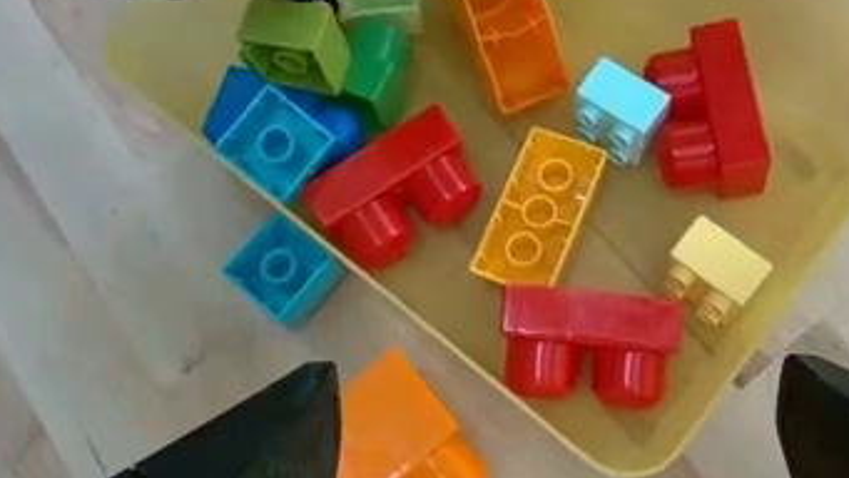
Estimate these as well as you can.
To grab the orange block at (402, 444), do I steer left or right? Left.
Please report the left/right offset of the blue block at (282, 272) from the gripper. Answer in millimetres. 97mm to the left.
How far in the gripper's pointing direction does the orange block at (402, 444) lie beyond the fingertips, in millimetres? 145mm.
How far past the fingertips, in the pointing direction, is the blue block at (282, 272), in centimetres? 20.2cm.
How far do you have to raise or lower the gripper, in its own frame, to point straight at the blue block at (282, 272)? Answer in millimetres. 57mm down.
